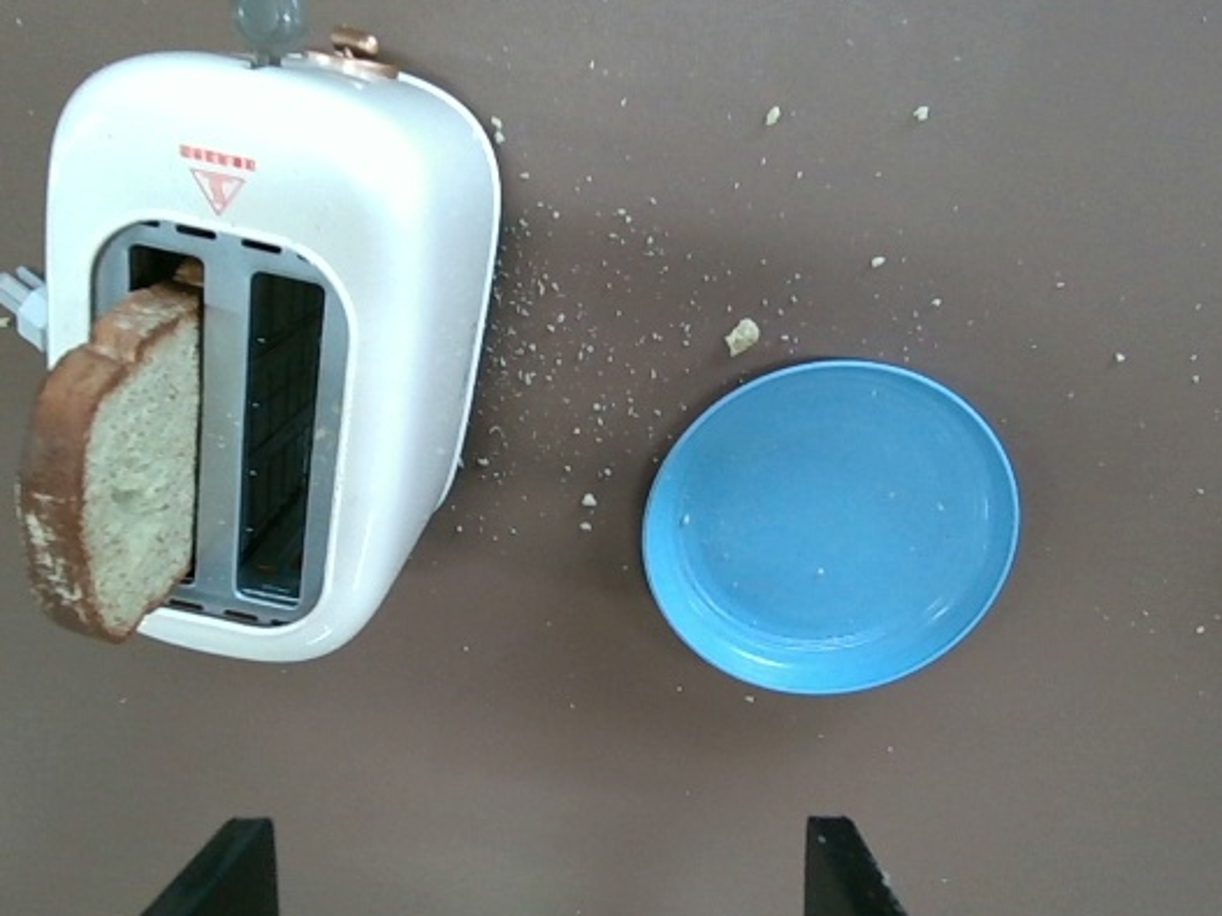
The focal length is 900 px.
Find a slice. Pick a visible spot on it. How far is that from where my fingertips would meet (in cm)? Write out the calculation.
Where the fingertips would meet: at (544, 837), depth ≈ 16.4 cm
Slice: at (107, 485), depth ≈ 27.2 cm
Forward = object depth - fingertip depth = 27.2 - 16.4 = 10.8 cm
Right of the fingertips ≈ -14.0 cm
Down from the fingertips ≈ -6.6 cm
Straight-line distance = √(forward² + right² + down²) = √(10.8² + (-14.0)² + (-6.6)²) = 18.9 cm
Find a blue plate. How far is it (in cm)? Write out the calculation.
Position in the image: (833, 515)
Edge pixels: (662, 611), (998, 443)
Apparent size = √((998 - 662)² + (611 - 443)²) = 376 px
Real size ≈ 19.7 cm
Depth = focal length × real size / apparent size = 900 × 19.7 / 376 = 47.2 cm
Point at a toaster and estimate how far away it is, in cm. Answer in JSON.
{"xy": [328, 184], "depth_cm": 28.4}
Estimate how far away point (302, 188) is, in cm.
28.4
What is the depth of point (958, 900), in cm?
61.2
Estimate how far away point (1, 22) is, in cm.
41.4
